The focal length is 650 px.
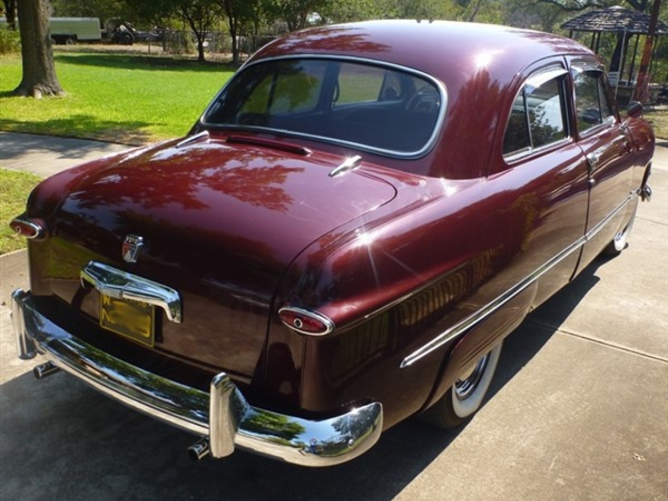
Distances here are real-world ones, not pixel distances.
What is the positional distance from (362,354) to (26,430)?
177cm

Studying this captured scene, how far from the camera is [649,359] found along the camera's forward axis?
3984 millimetres

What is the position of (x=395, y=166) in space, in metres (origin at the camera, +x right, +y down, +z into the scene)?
(0.27, -0.37, 2.88)

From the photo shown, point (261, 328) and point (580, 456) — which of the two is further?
point (580, 456)

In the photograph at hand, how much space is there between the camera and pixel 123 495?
8.67 feet

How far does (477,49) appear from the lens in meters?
3.28

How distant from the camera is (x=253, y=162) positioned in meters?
2.88

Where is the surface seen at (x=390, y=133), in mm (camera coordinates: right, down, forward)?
(265, -548, 3062)

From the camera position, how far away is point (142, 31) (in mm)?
45594

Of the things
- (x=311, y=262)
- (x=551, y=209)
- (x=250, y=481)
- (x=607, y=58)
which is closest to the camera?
(x=311, y=262)

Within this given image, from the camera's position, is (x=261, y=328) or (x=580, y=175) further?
(x=580, y=175)

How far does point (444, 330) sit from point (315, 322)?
2.32 feet

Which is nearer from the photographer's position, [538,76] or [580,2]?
[538,76]

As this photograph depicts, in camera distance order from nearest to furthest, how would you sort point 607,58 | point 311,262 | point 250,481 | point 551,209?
point 311,262 < point 250,481 < point 551,209 < point 607,58

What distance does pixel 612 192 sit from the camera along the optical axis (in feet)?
14.6

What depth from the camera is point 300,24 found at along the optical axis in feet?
91.9

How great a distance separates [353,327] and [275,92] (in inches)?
71.2

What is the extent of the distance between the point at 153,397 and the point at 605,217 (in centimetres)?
330

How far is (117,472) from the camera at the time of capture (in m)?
2.78

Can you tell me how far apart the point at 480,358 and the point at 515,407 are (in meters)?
0.58

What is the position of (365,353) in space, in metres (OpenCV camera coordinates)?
(0.11, 0.35, 2.24)

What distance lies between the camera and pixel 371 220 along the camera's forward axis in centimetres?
240

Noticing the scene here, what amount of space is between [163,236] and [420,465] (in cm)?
153
